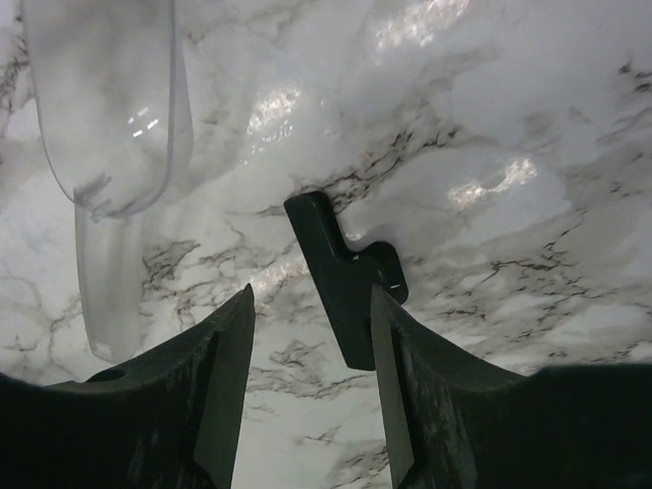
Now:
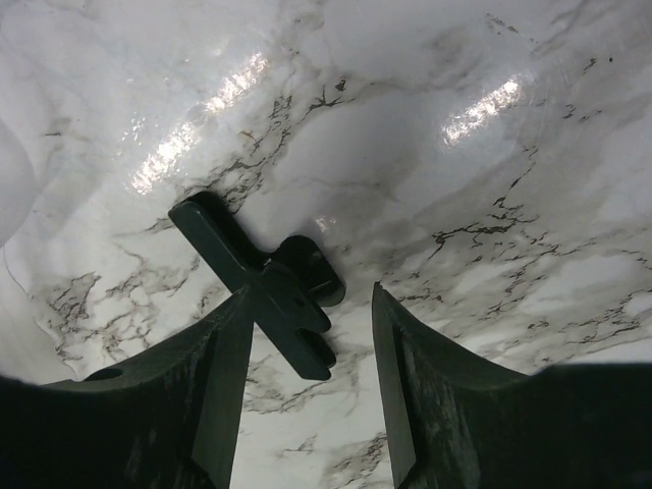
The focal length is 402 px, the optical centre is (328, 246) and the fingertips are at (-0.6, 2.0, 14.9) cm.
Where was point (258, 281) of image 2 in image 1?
[343, 274]
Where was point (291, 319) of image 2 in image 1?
[359, 311]
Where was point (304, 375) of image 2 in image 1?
[351, 365]
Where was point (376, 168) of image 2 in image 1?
[461, 201]
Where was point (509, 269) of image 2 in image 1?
[545, 302]
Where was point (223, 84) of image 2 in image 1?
[362, 113]
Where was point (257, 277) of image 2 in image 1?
[344, 269]
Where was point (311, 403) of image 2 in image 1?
[345, 394]
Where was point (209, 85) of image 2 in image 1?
[351, 111]
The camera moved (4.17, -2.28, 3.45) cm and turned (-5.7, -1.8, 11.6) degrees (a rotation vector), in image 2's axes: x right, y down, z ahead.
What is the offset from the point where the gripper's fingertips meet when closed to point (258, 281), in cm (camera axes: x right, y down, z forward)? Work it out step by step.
Same point in image 1: (343, 274)
Lens distortion: small
With the camera's turn undone = (343, 274) rotated by (5.7, 1.8, -11.6) degrees = (357, 229)
Disparity in x = 357 - 258 = 99 px
Pixels from centre = 357 - 328 = 29 px
Depth = (focal length * move right - pixels from centre * move ahead) / disparity = (402 * 4.17 - 29 * 3.45) / 99 = (1676.34 - 100.05) / 99 = 1576.29 / 99 = 15.9 cm
Right of the camera = (x - centre x) * depth / focal length = (258 - 328) * 15.9 / 402 = -2.8 cm
Down from the camera = (y - centre y) * depth / focal length = (281 - 246) * 15.9 / 402 = 1.4 cm
Offset = (right, down, depth) - fingertips = (-2.8, 1.4, 15.9) - (-0.6, 2.0, 14.9) = (-2.2, -0.6, 1.0) cm
Between the fingers? maybe
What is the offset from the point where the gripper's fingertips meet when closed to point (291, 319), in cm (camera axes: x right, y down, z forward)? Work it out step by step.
Same point in image 1: (359, 311)
Lens distortion: small
With the camera's turn undone = (359, 311) rotated by (5.7, 1.8, -11.6) degrees = (380, 262)
Disparity in x = 380 - 291 = 89 px
Pixels from centre = 380 - 328 = 52 px
Depth = (focal length * move right - pixels from centre * move ahead) / disparity = (402 * 4.17 - 52 * 3.45) / 89 = (1676.34 - 179.4) / 89 = 1496.94 / 89 = 16.8 cm
Right of the camera = (x - centre x) * depth / focal length = (291 - 328) * 16.8 / 402 = -1.5 cm
Down from the camera = (y - centre y) * depth / focal length = (319 - 246) * 16.8 / 402 = 3.1 cm
Offset = (right, down, depth) - fingertips = (-1.5, 3.1, 16.8) - (-0.6, 2.0, 14.9) = (-0.9, 1.1, 1.9) cm
Between the fingers? no
